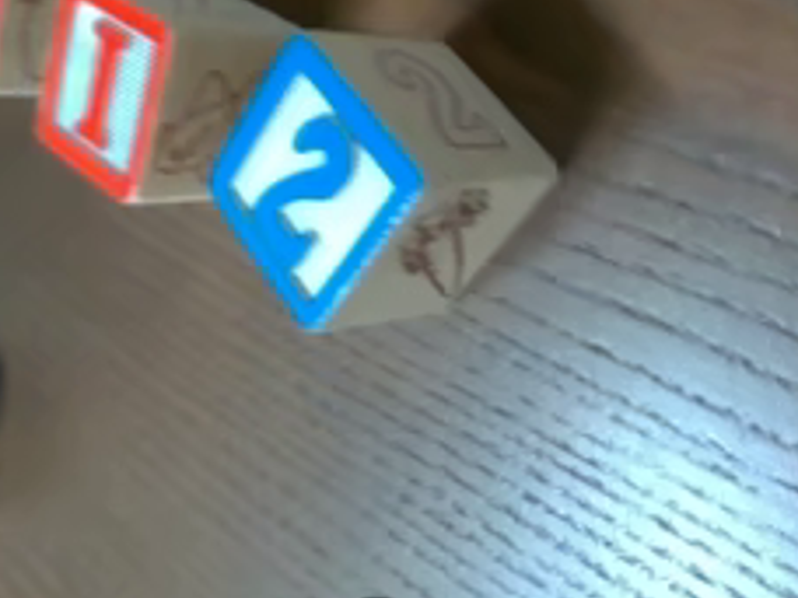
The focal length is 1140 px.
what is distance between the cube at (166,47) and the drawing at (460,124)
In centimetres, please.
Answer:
4.6 cm.
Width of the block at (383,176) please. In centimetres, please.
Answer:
4.1 cm.
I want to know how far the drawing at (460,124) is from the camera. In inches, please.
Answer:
5.9 in.
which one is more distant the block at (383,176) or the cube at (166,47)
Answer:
The cube.
